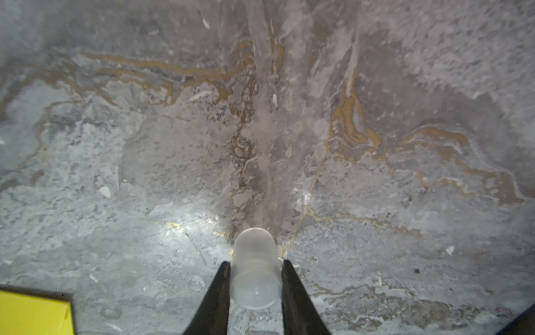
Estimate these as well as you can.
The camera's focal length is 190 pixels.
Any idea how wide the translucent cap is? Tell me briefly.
The width of the translucent cap is 23 mm.

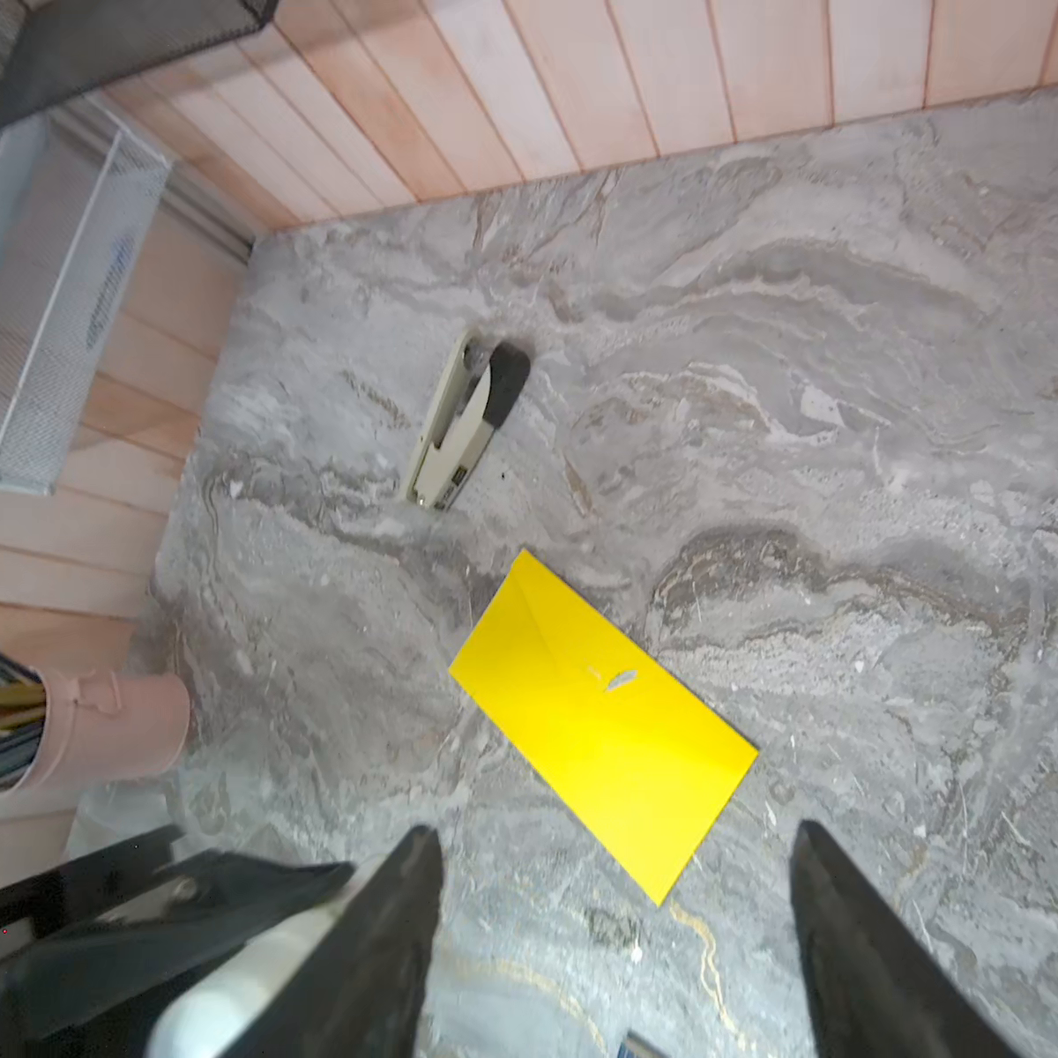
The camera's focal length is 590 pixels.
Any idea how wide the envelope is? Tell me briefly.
The width of the envelope is 110 mm.

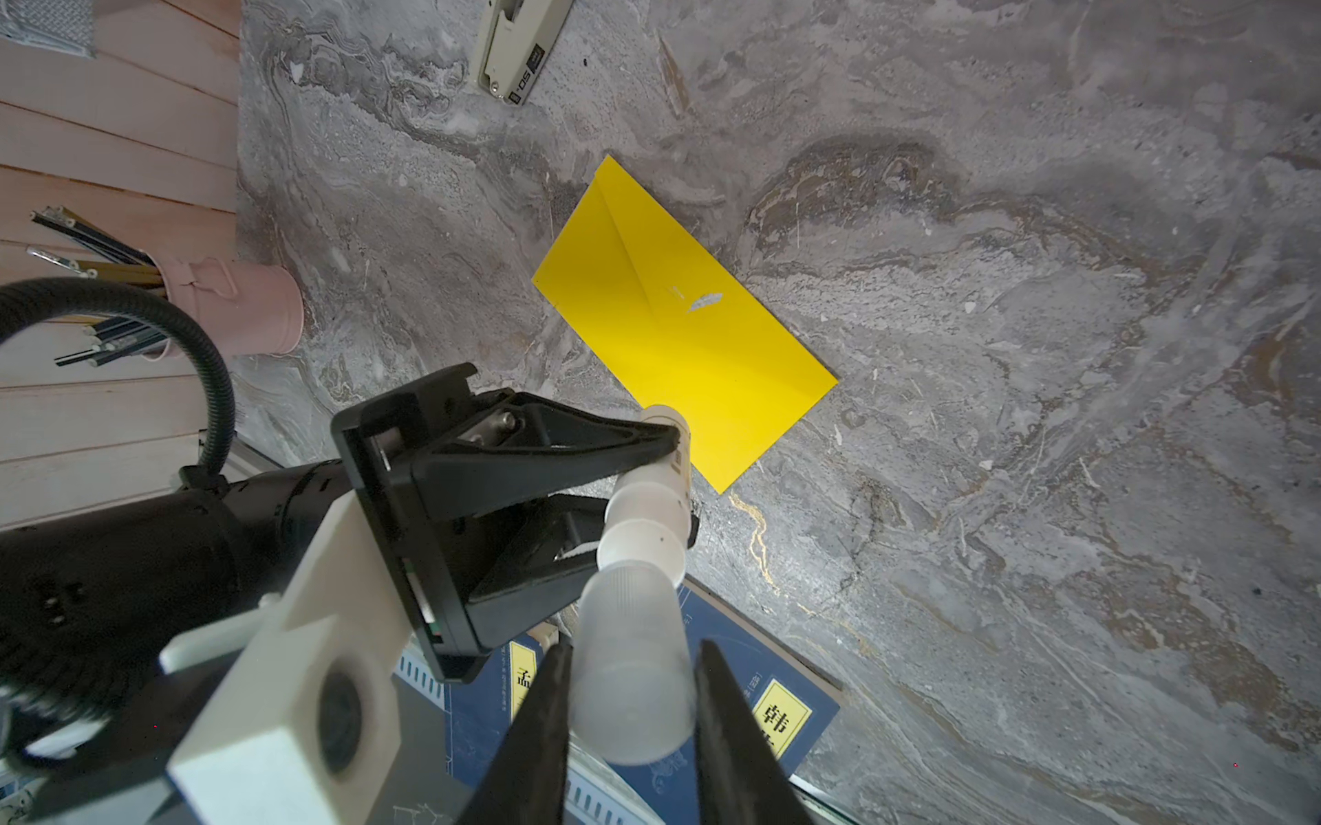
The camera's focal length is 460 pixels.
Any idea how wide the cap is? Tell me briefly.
The width of the cap is 21 mm.

